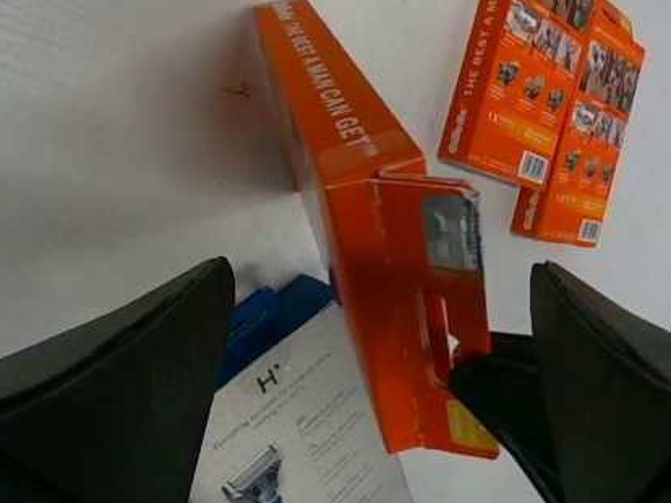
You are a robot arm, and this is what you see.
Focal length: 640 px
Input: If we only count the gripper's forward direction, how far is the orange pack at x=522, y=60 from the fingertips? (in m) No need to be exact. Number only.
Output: 0.25
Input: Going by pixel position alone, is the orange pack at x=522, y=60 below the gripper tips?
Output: no
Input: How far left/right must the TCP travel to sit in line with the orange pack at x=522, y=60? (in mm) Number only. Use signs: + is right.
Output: +77
